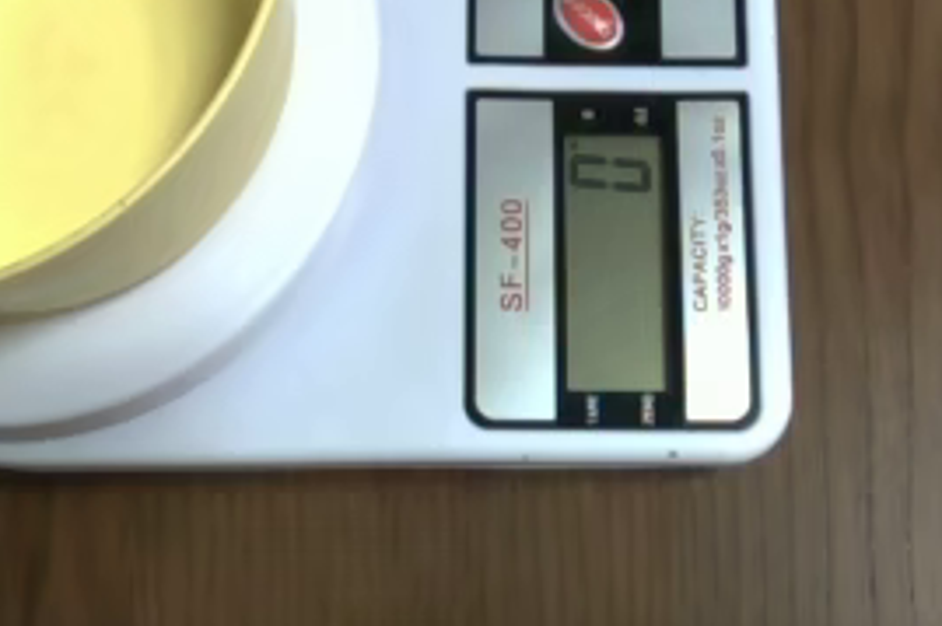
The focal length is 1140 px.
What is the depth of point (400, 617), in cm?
22.8
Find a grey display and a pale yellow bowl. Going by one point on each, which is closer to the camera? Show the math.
Grey display: at (625, 239), depth ≈ 22.0 cm
Pale yellow bowl: at (204, 138), depth ≈ 16.5 cm
Depths: 16.5 < 22.0
Closer: pale yellow bowl
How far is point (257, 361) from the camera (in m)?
0.217
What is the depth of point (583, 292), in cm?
21.8
